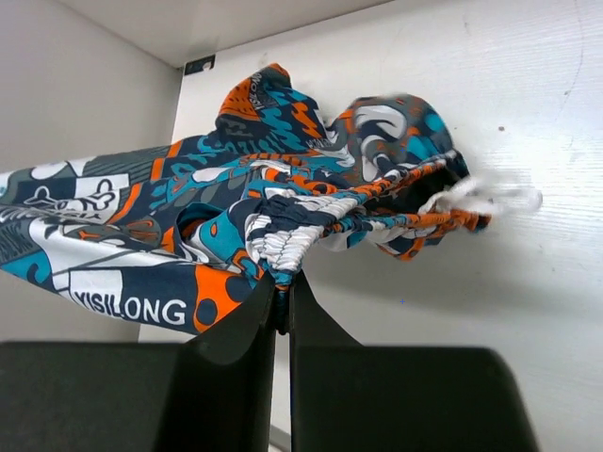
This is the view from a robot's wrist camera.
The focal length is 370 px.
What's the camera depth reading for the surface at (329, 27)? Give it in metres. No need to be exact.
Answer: 0.63 metres
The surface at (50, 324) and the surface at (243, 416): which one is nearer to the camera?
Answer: The surface at (243, 416)
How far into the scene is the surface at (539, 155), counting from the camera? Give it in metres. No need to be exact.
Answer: 0.43 metres
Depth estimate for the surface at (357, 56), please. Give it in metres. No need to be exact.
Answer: 0.59 metres
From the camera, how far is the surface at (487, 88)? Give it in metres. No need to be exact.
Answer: 0.47 metres
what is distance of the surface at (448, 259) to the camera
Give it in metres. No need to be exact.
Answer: 0.47 metres
